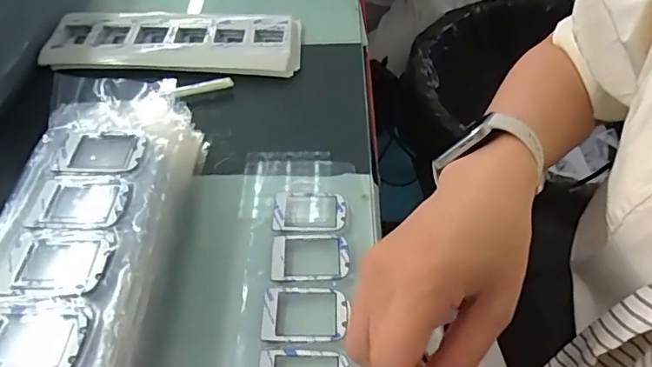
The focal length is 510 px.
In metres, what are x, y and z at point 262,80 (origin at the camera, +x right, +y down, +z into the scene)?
(-0.058, -0.095, 0.472)

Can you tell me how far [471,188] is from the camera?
0.905ft

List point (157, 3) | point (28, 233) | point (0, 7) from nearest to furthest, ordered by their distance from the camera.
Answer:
point (28, 233), point (0, 7), point (157, 3)

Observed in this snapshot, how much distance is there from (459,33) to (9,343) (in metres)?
0.877

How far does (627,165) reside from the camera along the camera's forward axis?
0.277m

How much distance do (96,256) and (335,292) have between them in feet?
0.459

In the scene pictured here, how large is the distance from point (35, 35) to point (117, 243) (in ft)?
1.083

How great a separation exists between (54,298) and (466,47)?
85.7 centimetres

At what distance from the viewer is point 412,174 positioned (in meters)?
0.915

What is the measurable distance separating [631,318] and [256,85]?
346 mm

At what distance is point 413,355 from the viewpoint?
217 mm

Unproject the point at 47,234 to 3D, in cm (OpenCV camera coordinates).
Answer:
(-15.0, 2.7, 27.5)

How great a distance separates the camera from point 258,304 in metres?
0.314

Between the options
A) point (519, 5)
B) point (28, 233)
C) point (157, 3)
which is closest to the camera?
point (28, 233)

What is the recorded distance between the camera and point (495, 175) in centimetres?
27.6

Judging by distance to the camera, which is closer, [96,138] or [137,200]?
[137,200]

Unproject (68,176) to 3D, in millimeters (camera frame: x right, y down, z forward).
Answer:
(-154, -4, 304)

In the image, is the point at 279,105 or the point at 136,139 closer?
the point at 136,139

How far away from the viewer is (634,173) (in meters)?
0.271

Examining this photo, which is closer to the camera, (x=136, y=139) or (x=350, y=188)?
(x=136, y=139)

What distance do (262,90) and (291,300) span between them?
0.734 feet

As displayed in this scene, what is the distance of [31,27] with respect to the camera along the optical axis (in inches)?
19.24

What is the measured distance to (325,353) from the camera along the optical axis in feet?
0.964
